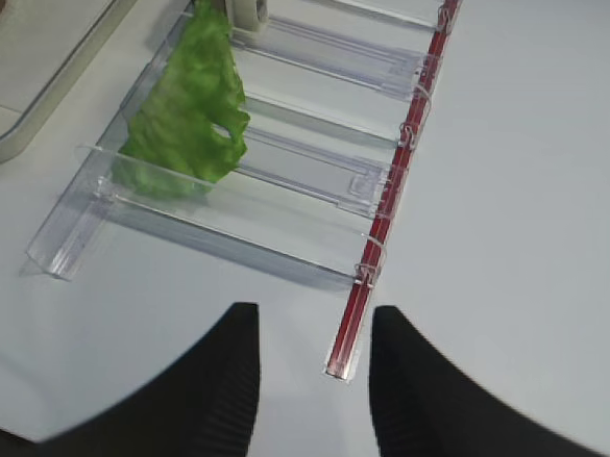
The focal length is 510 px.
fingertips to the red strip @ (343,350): 16.2 cm
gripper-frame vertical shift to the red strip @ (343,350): down: 9.8 cm
